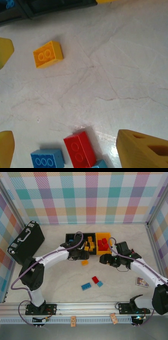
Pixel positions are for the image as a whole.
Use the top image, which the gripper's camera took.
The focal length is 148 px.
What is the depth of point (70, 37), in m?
0.240
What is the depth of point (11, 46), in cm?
17.2
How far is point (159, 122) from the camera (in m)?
0.172
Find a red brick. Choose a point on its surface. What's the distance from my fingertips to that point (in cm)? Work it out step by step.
Where the fingertips would meet: pixel (64, 138), depth ≈ 9.3 cm
Red brick: pixel (79, 150), depth ≈ 21.8 cm
Forward = object depth - fingertip depth = 21.8 - 9.3 = 12.5 cm
Right of the fingertips ≈ 2.4 cm
Down from the fingertips ≈ 6.5 cm
Total distance = √(forward² + right² + down²) = √(12.5² + 2.4² + 6.5²) = 14.3 cm
